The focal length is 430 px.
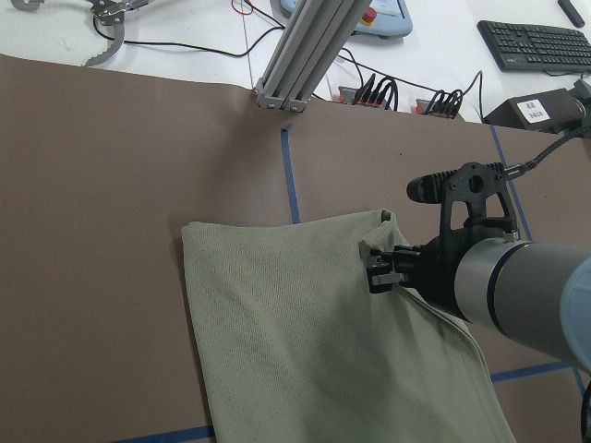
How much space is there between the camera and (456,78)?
93.9cm

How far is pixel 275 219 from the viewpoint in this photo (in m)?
0.512

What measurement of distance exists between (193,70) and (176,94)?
0.179 metres

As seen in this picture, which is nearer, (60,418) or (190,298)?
(60,418)

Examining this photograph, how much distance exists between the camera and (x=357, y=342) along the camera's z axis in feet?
1.598

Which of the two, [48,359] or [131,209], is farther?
[131,209]

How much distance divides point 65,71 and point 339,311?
1.354 feet

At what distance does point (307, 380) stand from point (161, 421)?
5.81 inches

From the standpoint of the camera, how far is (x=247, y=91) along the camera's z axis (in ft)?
1.865

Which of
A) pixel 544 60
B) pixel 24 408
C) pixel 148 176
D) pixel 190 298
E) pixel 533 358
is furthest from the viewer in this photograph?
pixel 544 60

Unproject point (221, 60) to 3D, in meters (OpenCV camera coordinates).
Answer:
(-0.124, -0.272, 0.713)

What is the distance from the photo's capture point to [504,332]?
32.9 centimetres

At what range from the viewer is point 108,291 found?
1.347 feet

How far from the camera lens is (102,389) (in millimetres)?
377

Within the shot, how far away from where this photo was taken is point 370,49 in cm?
86.8

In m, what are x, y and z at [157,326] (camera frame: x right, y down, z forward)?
(-0.134, 0.099, 0.415)

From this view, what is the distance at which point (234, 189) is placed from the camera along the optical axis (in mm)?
506

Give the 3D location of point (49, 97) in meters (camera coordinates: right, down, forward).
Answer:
(-0.267, -0.137, 0.463)

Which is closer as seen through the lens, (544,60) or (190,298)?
(190,298)

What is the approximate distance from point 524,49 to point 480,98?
248mm

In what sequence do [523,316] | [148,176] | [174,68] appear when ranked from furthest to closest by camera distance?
[174,68] > [148,176] > [523,316]

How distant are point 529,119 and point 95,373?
34.64 inches

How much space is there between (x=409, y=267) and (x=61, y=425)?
344 mm
